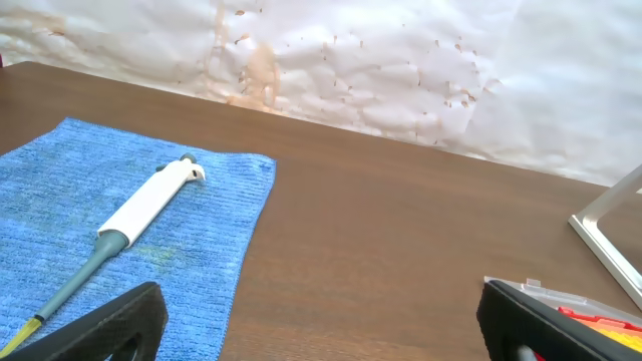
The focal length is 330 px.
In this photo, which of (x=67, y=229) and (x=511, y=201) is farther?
(x=511, y=201)

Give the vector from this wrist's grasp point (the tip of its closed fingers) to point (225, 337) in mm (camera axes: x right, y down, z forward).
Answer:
(-69, 84, 153)

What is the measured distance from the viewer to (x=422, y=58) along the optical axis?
552 millimetres

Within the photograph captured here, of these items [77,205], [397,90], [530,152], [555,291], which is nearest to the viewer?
[77,205]

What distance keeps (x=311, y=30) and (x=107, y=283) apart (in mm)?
464

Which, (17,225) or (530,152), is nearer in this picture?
(17,225)

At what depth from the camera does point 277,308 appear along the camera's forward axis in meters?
0.279

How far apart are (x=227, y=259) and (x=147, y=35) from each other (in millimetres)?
458

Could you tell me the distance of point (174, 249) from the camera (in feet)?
1.005

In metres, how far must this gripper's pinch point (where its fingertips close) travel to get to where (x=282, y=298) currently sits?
0.205

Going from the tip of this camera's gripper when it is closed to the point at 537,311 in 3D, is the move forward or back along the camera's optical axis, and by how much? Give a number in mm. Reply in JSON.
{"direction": "back", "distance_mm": 25}

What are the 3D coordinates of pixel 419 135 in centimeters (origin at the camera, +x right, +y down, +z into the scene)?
(20.2, -8.8, 62.1)

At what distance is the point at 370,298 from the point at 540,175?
50.8 cm

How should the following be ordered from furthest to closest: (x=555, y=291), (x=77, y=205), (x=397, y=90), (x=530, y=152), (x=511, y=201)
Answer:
(x=530, y=152) > (x=397, y=90) > (x=511, y=201) > (x=555, y=291) > (x=77, y=205)

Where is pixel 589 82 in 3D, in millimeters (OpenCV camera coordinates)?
(480, -173, 562)

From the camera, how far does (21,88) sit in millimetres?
502

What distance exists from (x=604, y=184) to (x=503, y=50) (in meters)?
0.365

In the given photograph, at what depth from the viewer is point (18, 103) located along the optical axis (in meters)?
0.464

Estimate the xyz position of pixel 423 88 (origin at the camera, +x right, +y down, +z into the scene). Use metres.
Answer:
(0.195, -0.165, 0.576)

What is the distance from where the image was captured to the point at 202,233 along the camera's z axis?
0.330 m

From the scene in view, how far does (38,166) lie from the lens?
36.1cm

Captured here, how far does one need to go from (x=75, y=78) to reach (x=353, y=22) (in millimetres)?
495

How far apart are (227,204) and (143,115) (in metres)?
0.252

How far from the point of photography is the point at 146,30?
553mm

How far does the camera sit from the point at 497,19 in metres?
0.518

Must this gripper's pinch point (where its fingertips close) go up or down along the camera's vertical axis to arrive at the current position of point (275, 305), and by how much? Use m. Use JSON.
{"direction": "down", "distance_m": 0.071}

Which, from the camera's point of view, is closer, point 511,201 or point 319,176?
point 319,176
